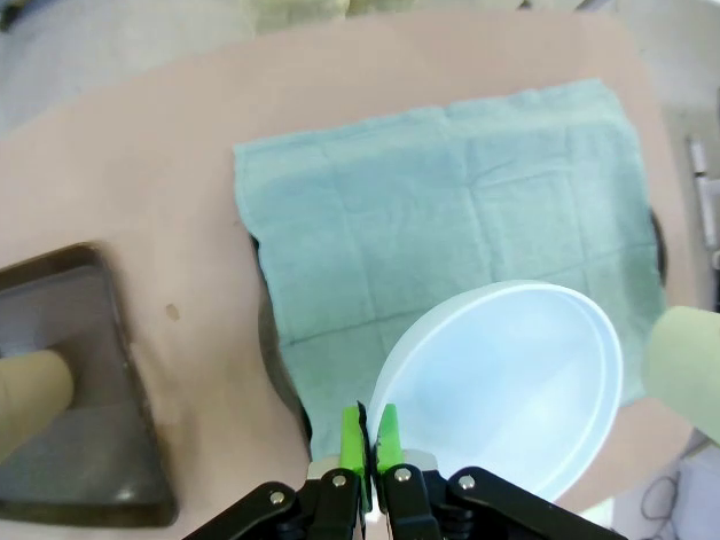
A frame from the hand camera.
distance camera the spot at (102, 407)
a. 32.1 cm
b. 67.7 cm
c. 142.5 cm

a

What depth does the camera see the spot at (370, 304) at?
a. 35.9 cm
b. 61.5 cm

a

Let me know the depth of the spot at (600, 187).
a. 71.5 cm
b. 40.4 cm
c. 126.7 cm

b

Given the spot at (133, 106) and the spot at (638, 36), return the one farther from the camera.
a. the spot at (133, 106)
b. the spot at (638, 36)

b

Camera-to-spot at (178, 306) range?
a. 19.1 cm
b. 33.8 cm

b

